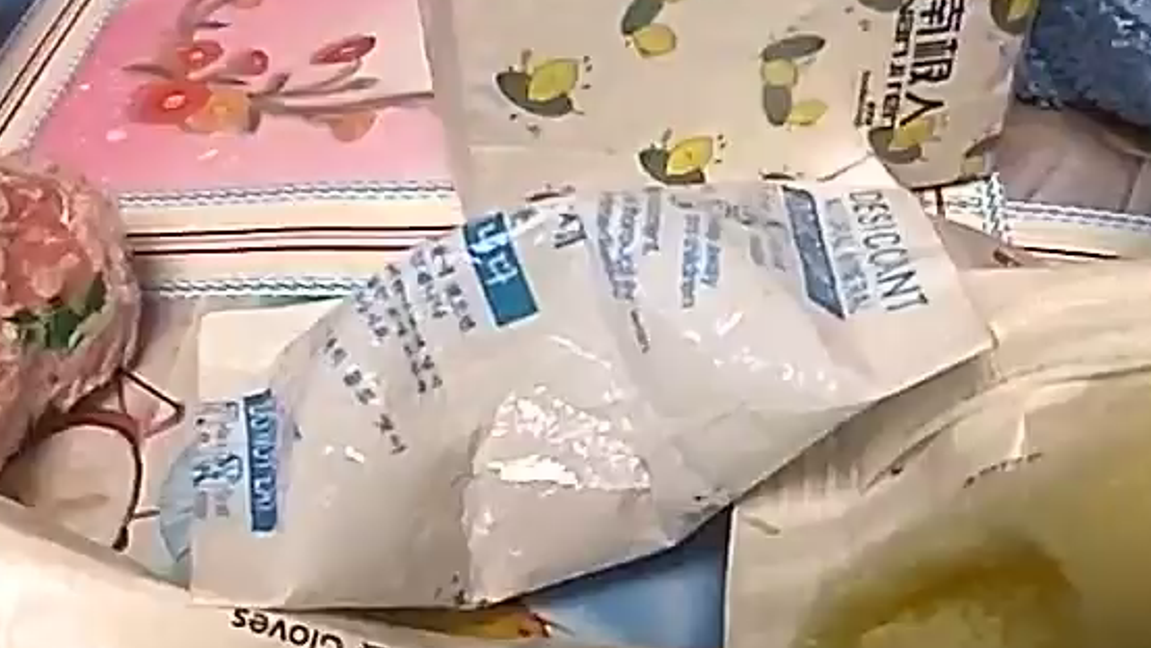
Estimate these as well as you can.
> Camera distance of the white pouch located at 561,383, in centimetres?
About 11.8 cm.
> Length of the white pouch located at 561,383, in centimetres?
About 8.2 cm.
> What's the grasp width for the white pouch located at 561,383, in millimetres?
About 36 mm.
